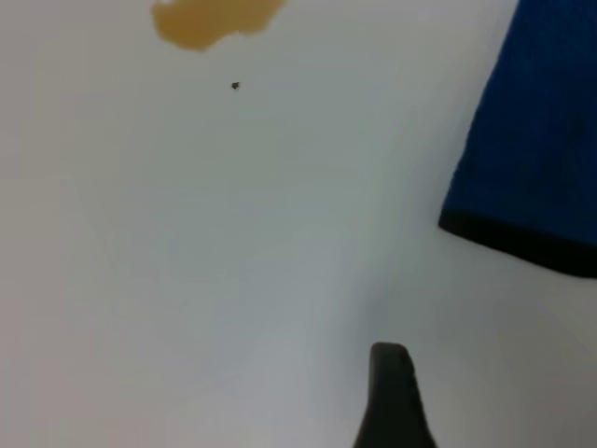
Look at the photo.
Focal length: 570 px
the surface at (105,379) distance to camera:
11.5 inches
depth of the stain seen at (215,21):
12.3 inches
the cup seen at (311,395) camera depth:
No cup visible
